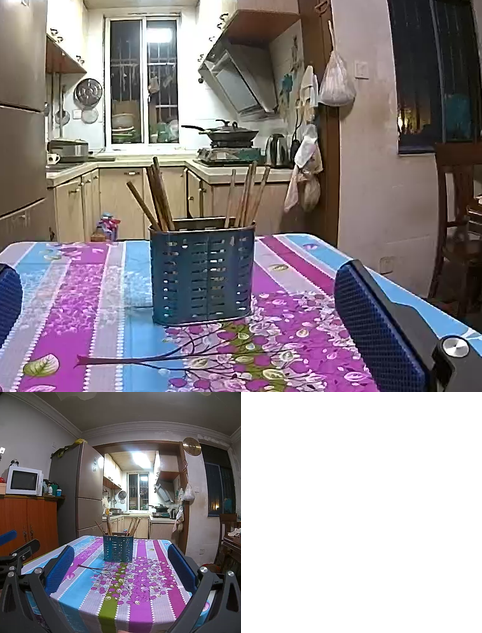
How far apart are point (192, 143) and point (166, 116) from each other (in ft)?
1.315

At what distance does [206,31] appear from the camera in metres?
2.889

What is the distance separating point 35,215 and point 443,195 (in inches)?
77.77

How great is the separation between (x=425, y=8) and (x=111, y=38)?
2952 millimetres

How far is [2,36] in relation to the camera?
0.962 meters

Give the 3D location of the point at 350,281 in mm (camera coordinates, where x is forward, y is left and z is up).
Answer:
(109, -32, -25)

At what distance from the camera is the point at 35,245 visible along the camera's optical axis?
84.7cm

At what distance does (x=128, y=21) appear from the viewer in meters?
3.563

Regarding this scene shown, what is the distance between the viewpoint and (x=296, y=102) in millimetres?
2159

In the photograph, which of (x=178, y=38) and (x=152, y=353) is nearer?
(x=152, y=353)

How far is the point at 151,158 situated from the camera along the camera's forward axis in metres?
3.377

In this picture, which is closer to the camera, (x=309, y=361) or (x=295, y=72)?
(x=309, y=361)

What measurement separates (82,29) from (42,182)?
95.06 inches

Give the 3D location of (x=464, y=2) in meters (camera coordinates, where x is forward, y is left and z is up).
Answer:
(2.024, -1.520, 1.171)

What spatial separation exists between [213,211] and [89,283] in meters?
1.364

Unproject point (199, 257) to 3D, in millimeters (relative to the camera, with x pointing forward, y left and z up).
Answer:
(517, 54, -83)

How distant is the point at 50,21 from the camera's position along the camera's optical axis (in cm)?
207.0

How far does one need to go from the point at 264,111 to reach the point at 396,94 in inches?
39.84

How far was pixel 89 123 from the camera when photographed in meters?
3.513

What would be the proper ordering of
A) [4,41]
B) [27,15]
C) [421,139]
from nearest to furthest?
[4,41]
[27,15]
[421,139]

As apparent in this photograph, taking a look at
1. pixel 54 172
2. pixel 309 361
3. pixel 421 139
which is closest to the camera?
pixel 309 361

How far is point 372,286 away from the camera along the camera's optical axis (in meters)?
0.103
